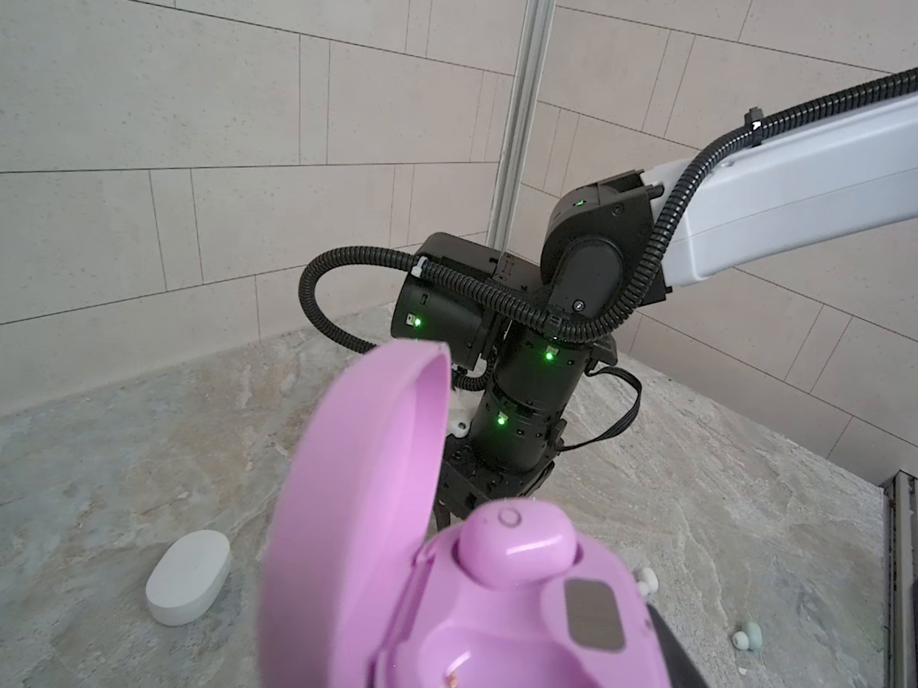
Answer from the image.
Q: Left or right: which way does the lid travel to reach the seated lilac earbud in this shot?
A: right
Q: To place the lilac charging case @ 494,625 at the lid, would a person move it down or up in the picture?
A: up
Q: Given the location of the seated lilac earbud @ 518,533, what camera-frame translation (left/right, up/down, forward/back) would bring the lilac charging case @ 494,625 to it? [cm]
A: right 0.3, up 0.9, forward 1.1
